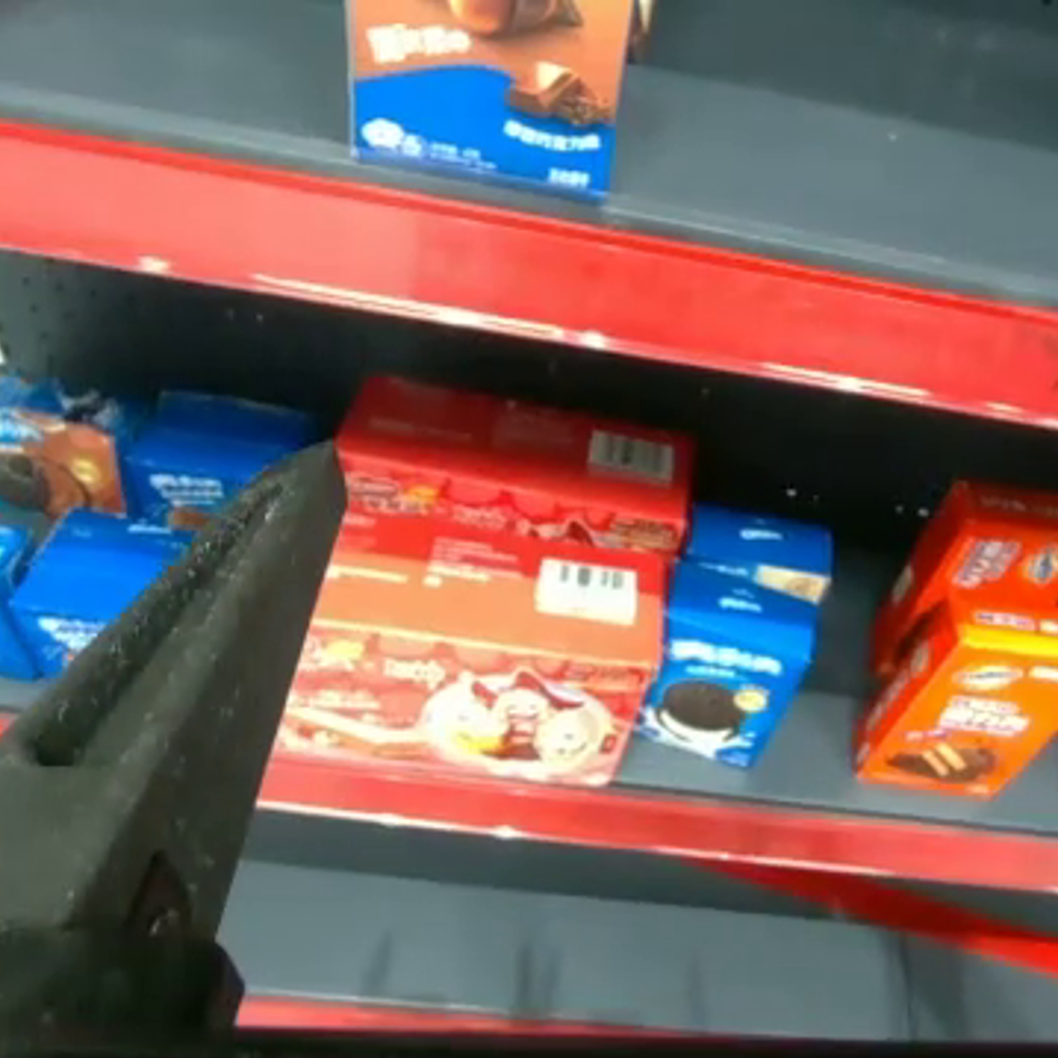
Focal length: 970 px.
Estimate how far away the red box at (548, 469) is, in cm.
63.8
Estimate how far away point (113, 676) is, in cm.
8.7
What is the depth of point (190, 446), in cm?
67.9
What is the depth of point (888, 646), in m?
0.737
